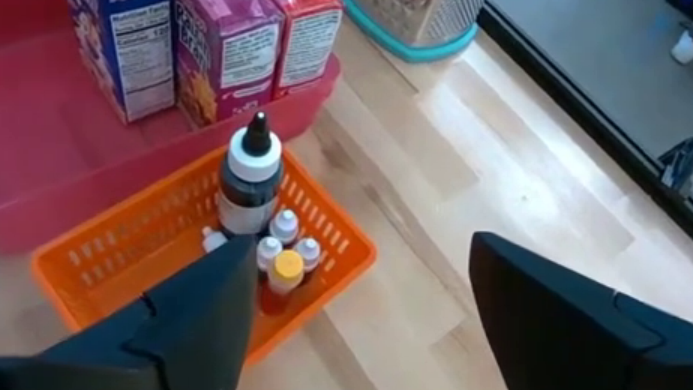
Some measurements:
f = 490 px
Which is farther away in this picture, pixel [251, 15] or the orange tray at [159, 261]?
the orange tray at [159, 261]
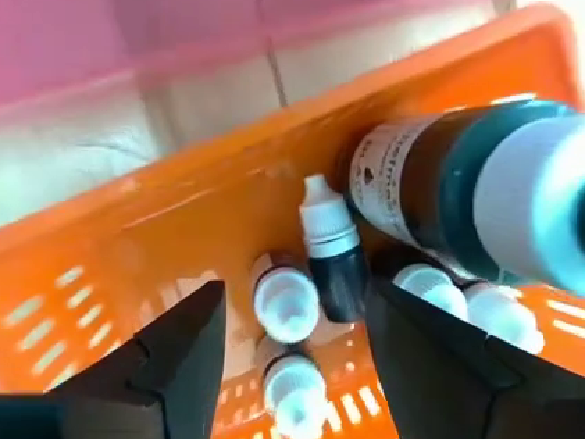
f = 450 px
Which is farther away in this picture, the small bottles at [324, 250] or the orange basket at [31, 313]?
the small bottles
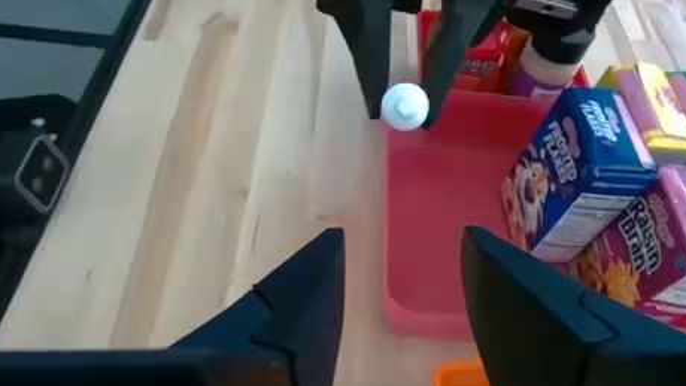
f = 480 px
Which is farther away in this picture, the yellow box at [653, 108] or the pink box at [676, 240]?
the yellow box
